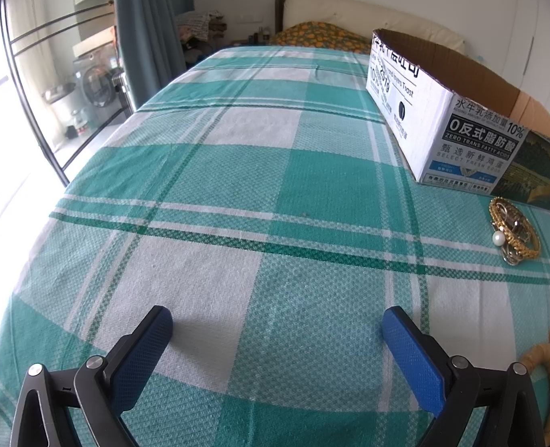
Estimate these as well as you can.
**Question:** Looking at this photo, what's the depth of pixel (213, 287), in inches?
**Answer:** 5in or so.

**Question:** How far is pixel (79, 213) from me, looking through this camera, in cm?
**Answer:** 16cm or so.

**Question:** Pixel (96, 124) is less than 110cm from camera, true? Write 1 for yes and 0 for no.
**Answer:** 0

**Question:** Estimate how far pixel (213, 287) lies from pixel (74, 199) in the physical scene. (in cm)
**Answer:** I get 16cm.

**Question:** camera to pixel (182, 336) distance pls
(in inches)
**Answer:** Roughly 4in from the viewpoint.

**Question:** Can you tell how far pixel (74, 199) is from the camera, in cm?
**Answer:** Somewhere near 17cm.

